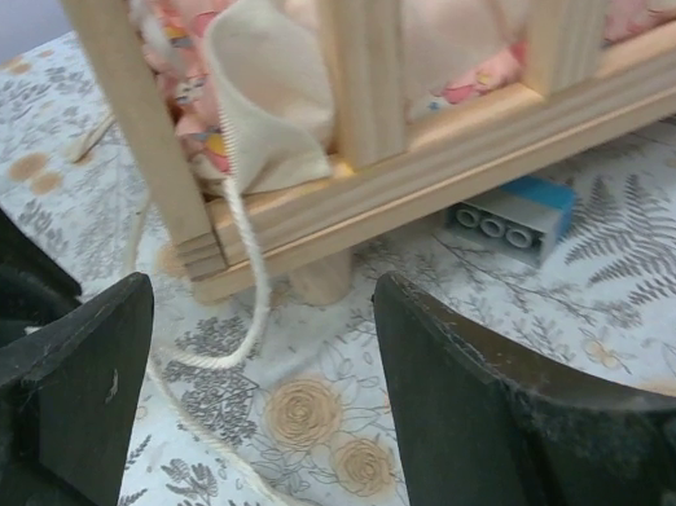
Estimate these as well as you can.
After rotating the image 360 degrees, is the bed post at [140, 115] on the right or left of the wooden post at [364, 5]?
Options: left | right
left
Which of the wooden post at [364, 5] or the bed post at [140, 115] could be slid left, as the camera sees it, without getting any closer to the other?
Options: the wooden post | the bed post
the bed post
